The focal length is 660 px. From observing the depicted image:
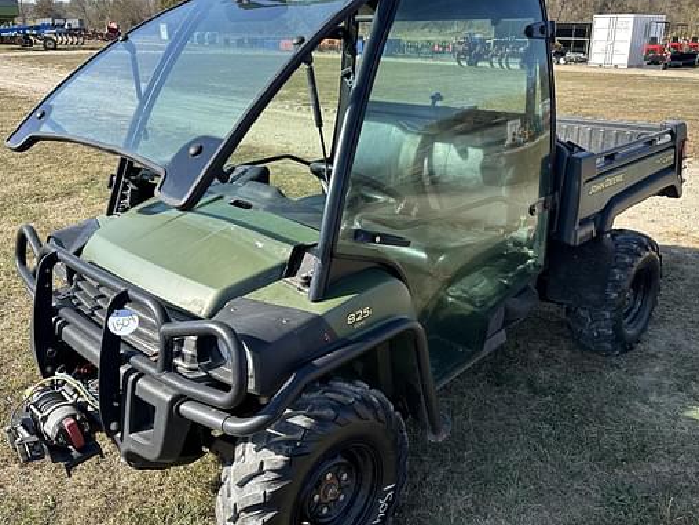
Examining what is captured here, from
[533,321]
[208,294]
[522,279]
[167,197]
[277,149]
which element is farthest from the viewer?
[533,321]

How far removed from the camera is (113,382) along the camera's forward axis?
2.28 meters

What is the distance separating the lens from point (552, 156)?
322cm

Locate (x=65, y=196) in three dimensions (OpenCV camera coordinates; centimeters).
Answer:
(-303, -71, 727)

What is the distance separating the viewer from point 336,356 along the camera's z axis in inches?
81.5

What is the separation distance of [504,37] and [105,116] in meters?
1.64

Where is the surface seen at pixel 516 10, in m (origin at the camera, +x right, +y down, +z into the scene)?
(0.72, -1.08, 2.82)

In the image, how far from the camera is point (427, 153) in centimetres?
253

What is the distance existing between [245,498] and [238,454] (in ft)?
0.45

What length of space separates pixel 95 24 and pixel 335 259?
70.5 meters

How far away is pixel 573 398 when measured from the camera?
337 cm

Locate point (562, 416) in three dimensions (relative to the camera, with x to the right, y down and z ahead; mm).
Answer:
(1051, 762, 3230)

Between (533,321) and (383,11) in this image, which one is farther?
(533,321)

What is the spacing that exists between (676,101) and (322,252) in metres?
16.8

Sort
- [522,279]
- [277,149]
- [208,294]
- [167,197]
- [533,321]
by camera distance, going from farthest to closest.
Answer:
[533,321], [522,279], [277,149], [208,294], [167,197]

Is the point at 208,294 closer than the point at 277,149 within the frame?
Yes

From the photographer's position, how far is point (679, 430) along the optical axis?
3123mm

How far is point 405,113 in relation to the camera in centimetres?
240

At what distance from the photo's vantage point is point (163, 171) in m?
1.99

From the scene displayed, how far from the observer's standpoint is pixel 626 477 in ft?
9.24

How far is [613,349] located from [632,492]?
112cm

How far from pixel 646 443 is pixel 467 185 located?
1.50 metres

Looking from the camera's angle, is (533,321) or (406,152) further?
(533,321)
